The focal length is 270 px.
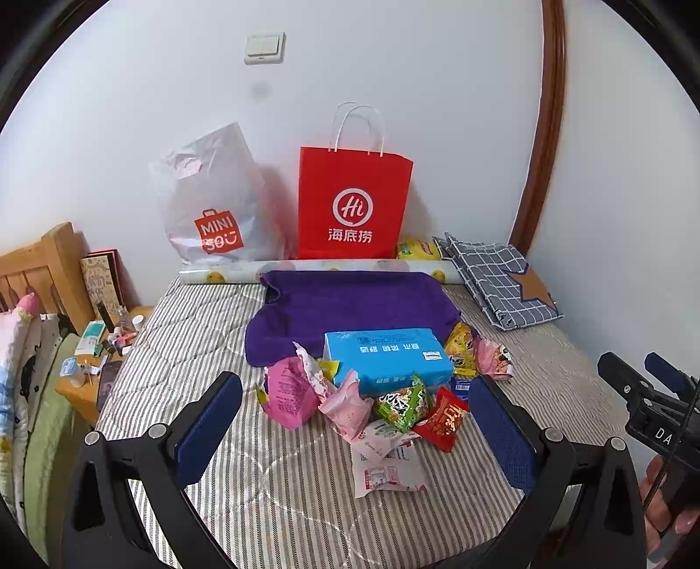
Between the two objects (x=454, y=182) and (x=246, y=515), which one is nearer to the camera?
(x=246, y=515)

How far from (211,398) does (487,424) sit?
10.2cm

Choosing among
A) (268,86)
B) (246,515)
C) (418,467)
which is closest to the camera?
(246,515)

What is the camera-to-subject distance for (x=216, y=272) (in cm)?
49.5

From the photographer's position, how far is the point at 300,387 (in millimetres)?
272

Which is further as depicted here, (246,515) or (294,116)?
(294,116)

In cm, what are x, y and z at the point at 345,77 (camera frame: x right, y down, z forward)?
(-2.2, -49.8, 45.8)

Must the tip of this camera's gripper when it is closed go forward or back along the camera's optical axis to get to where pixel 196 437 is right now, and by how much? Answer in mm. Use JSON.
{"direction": "back", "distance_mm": 66}

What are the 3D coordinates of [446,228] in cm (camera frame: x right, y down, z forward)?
(26.7, -20.2, 73.9)

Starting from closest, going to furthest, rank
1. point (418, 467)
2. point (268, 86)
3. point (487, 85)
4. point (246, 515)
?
point (246, 515), point (418, 467), point (268, 86), point (487, 85)

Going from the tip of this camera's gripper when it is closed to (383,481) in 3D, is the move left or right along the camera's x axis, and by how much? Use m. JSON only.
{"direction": "right", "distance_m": 0.028}

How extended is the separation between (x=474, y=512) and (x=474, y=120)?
0.81 meters

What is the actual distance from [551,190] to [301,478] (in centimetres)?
91.9

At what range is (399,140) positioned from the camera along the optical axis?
572 mm

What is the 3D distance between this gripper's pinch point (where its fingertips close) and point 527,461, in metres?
0.09

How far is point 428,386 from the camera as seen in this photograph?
0.33 metres

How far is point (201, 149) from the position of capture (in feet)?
1.16

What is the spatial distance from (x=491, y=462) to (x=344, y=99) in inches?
28.46

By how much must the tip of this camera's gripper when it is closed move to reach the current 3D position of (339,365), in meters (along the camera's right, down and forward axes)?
(-0.018, 0.043, 0.174)

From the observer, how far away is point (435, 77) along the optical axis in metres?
0.48

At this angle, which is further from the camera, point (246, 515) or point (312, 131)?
point (312, 131)

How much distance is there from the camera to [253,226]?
494mm

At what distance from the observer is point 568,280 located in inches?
23.10

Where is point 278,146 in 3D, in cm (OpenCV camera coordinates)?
(-17.7, -34.7, 53.2)

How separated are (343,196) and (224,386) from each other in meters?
0.51

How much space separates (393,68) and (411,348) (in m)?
0.61

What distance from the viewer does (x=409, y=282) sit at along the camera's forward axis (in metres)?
0.58
